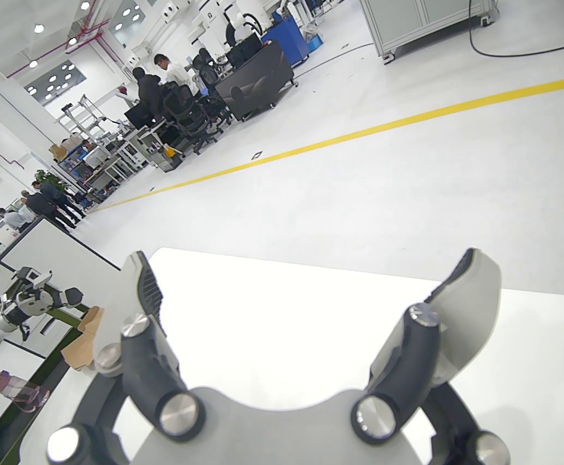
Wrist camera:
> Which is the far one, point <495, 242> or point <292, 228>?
point <292, 228>
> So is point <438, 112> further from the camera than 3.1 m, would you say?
no
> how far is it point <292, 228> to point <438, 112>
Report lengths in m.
1.2 m
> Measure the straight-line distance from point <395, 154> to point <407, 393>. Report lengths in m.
1.7 m
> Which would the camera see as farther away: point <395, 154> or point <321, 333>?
point <395, 154>
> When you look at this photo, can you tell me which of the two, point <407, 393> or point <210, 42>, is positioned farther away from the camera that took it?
point <210, 42>
